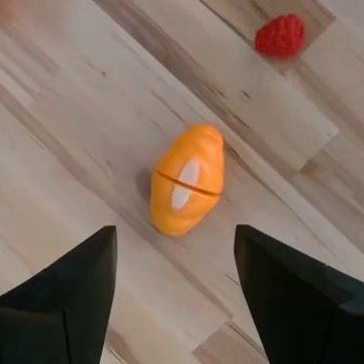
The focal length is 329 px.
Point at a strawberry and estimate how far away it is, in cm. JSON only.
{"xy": [279, 37], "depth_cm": 18.4}
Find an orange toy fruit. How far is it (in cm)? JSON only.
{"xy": [188, 181], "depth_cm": 18.8}
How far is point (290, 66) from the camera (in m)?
0.20
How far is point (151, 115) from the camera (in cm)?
22.1
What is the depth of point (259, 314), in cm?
8.8
